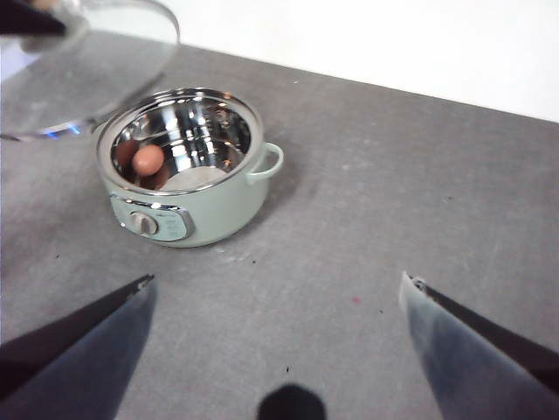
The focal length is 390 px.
Looking at the picture, what's the actual width of the brown egg? Reply in plain English.
Answer:
Somewhere near 1.8 in.
